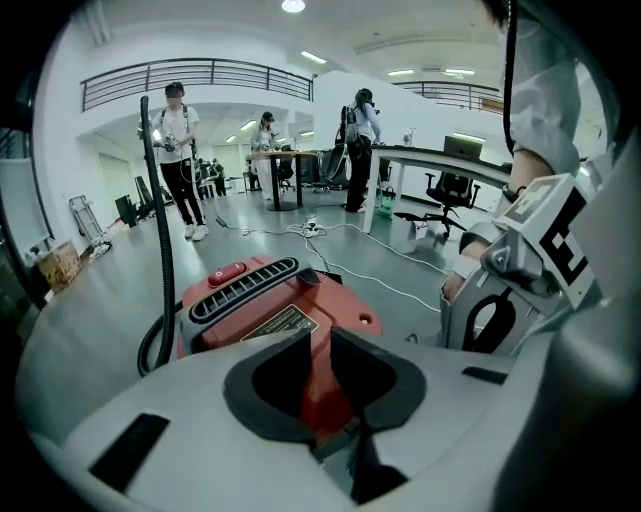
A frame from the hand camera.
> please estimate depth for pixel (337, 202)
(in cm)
254cm.
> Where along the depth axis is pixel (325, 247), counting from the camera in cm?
117cm.
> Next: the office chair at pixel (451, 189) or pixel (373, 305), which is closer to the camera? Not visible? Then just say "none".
Pixel (373, 305).
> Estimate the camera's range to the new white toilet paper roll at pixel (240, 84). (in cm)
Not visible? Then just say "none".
none
